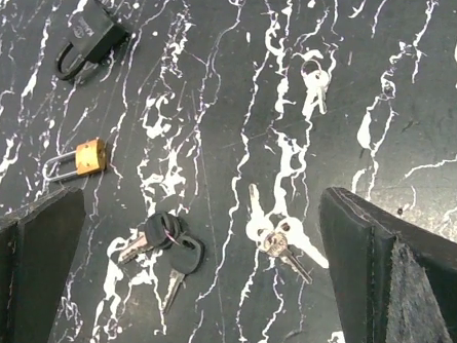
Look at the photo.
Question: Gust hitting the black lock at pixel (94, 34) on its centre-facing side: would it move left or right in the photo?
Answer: left

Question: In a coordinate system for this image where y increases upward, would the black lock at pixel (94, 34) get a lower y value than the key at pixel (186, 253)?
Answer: no

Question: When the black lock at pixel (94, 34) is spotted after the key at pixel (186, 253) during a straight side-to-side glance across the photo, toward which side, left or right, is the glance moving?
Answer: left

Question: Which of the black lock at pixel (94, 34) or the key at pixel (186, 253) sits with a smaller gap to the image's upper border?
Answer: the black lock

